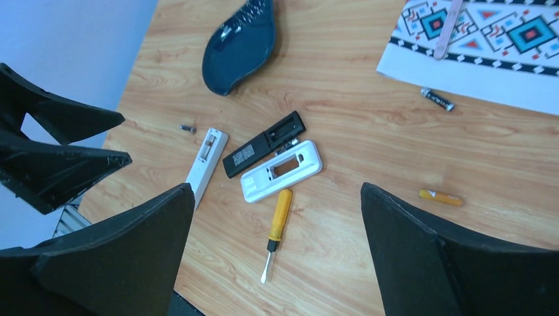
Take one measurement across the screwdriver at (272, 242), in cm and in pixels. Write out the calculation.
True size ~ 13.5 cm
Opposite edges: (262, 283), (287, 189)
Size in pixels = sqrt((287 - 262)**2 + (283 - 189)**2) = 97 px
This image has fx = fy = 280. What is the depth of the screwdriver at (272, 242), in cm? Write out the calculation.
Depth = focal length * true size / size in pixels = 280 * 13.5 / 97 = 39.0 cm
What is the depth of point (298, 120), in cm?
42.5
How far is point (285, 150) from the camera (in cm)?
42.8
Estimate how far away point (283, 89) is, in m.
0.468
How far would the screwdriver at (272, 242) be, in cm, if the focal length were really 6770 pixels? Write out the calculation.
Depth = focal length * true size / size in pixels = 6770 * 13.5 / 97 = 942.2 cm
